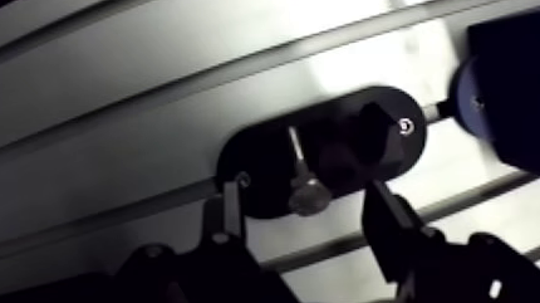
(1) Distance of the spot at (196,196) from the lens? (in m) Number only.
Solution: 0.239
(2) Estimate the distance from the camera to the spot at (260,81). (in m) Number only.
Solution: 0.228
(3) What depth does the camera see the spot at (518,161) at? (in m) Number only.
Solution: 0.217
